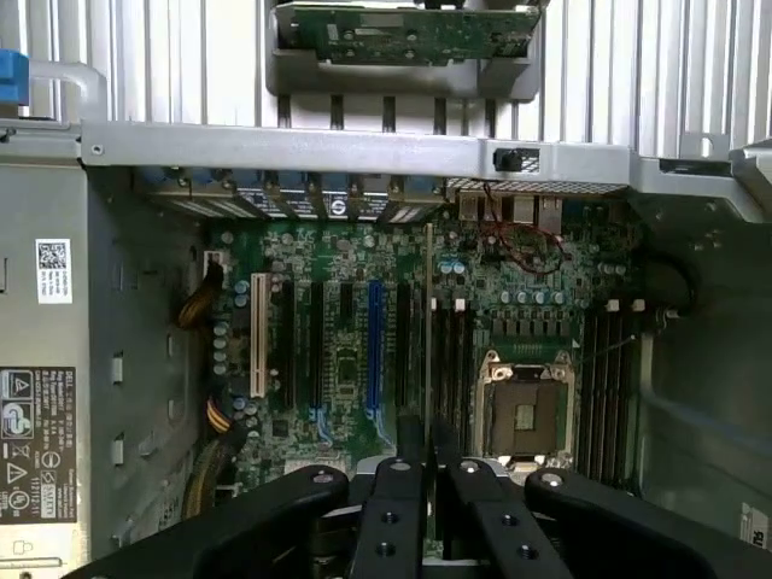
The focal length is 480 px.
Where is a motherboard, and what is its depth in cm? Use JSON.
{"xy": [352, 326], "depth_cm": 34.8}
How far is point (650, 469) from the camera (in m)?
0.360
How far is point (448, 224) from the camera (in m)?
0.350
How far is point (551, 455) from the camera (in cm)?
36.4
